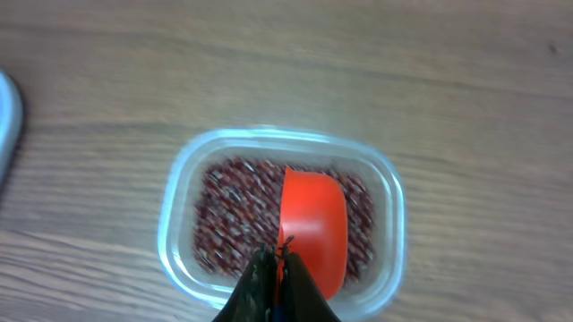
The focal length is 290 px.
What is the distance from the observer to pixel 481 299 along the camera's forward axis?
0.24 m

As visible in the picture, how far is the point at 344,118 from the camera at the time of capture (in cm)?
28.4

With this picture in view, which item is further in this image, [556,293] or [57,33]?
[57,33]

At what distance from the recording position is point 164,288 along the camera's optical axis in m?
0.24

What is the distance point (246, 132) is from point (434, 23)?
254 mm

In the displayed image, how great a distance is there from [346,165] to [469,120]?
0.15 m

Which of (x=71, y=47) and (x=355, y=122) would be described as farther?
(x=71, y=47)

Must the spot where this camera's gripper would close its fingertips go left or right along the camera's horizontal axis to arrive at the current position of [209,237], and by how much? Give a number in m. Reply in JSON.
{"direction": "left", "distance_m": 0.056}

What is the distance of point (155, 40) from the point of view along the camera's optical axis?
310 mm

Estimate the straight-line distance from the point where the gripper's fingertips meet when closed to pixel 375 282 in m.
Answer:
0.12

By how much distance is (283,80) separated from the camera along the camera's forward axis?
0.969ft

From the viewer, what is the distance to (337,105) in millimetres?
287

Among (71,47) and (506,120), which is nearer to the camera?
(506,120)

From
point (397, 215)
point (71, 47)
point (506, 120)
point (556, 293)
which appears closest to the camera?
point (397, 215)

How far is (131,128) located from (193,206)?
12.6 cm

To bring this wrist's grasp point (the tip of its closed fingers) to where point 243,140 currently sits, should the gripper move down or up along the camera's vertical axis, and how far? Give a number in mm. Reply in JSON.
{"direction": "up", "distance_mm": 48}

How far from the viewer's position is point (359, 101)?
11.35 inches

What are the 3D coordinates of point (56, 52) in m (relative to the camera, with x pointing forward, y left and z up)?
(0.308, 0.243, 0.115)

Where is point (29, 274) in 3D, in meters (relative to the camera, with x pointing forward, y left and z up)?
(0.249, 0.220, -0.099)

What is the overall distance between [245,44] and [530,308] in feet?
1.16

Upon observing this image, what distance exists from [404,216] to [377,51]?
0.19 m

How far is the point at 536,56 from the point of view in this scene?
300 mm

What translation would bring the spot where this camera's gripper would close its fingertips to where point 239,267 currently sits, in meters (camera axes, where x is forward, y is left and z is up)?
(0.118, 0.033, -0.044)

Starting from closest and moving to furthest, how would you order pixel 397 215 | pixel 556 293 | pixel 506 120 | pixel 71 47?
pixel 397 215, pixel 556 293, pixel 506 120, pixel 71 47

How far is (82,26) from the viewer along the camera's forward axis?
31.6 cm

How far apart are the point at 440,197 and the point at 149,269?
0.872 ft

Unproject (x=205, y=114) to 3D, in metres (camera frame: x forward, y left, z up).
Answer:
(0.287, 0.078, 0.044)
